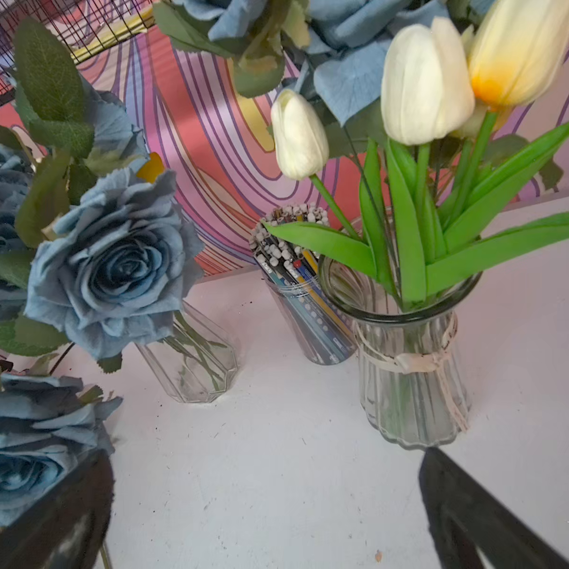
With respect to the gripper tips, the lateral displacement of the cream ribbon is 95 millimetres right.
The arm's lateral step to align the jaws with the pencil jar at (x=320, y=326) is 58 millimetres right.
Depth-wise, along the approach, the pencil jar at (x=320, y=326) lies in front of the fingers by 251 millimetres.
